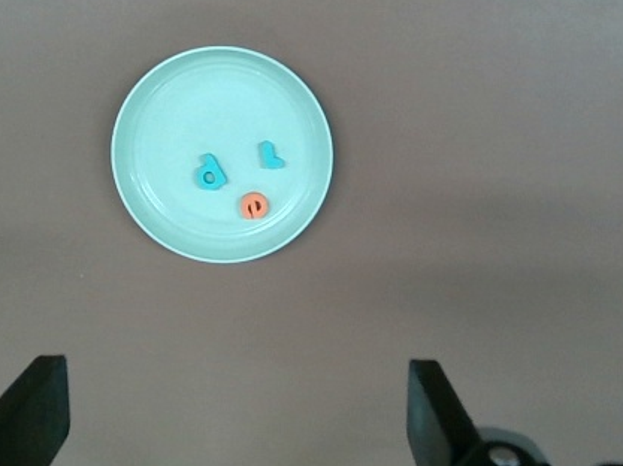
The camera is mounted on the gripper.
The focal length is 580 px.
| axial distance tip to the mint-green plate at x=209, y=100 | 38 cm |
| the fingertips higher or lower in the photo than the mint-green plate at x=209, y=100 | Lower |
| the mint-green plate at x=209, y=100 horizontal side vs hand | Left |
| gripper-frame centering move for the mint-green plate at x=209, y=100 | Left: 5 cm, up: 7 cm |
